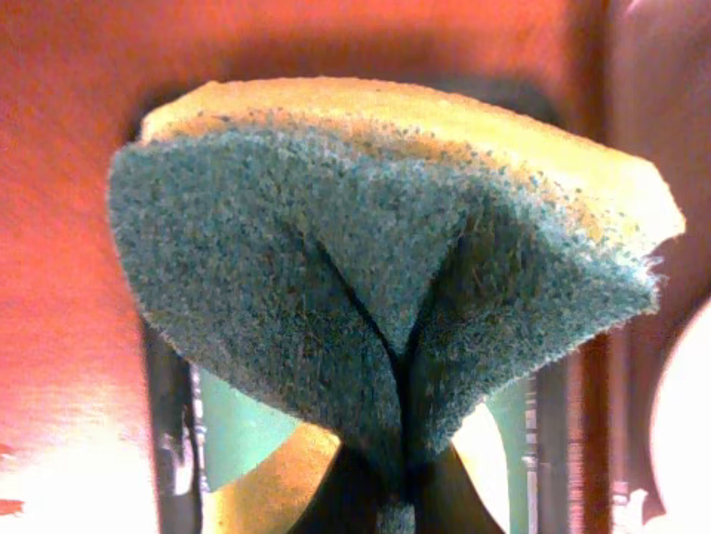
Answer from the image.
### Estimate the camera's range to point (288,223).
69 mm

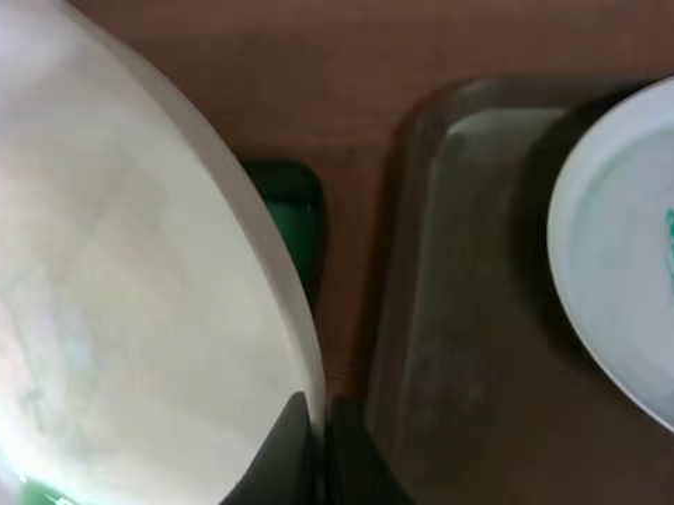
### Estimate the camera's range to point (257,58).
342 mm

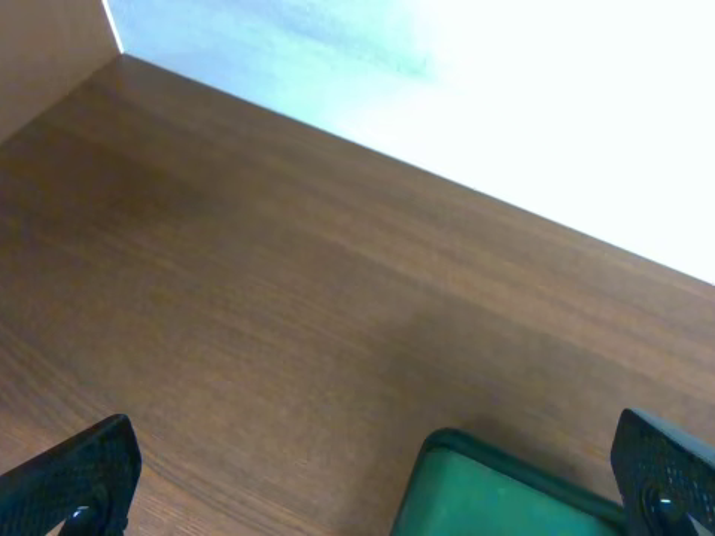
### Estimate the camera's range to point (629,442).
88 mm

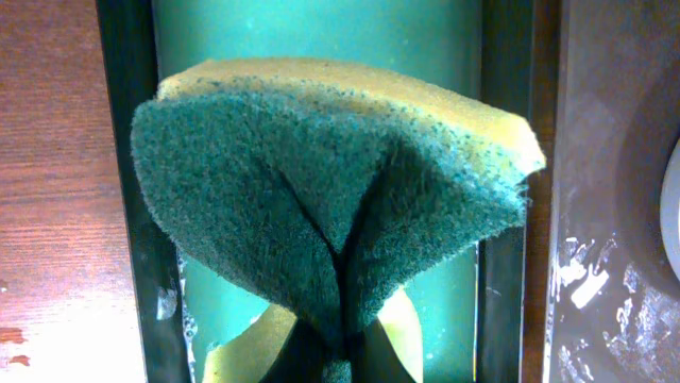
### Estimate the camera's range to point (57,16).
181 mm

